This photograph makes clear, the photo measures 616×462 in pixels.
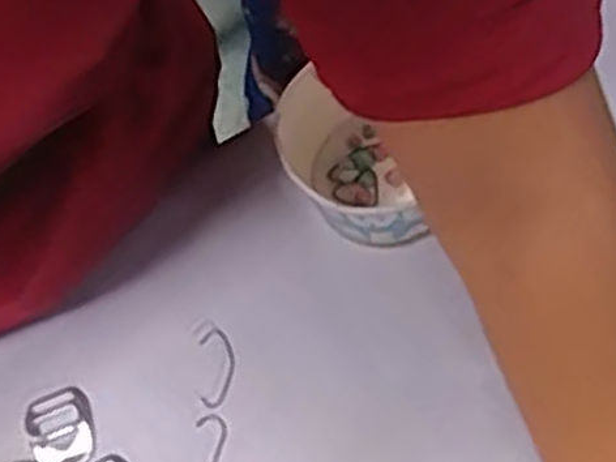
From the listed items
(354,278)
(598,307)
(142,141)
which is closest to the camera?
(598,307)

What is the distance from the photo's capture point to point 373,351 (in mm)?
480

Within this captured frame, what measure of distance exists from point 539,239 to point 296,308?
0.24m

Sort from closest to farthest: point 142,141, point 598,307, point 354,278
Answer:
1. point 598,307
2. point 142,141
3. point 354,278

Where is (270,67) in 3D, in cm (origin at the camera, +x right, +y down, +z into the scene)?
(-3.4, -15.4, 87.4)

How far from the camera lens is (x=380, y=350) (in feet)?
1.57

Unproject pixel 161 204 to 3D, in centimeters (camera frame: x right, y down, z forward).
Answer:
(-7.7, -1.5, 51.3)

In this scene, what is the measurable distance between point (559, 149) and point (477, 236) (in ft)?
0.14

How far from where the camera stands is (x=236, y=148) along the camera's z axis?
51.7 cm

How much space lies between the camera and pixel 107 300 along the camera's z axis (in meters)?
0.50

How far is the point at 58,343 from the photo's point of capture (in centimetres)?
49.6

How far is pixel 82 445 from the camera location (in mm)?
479

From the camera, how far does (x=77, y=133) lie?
399mm

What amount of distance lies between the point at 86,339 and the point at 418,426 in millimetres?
173

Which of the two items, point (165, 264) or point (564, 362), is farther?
point (165, 264)

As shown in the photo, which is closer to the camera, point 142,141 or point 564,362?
point 564,362

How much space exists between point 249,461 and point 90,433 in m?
0.08

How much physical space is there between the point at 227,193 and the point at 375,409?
140mm

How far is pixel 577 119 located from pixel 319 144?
10.95 inches

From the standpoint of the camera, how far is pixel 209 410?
1.566 feet

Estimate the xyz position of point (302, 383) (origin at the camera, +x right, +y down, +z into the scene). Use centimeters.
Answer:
(-0.2, 7.6, 48.0)

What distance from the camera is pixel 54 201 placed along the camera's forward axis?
0.43 meters
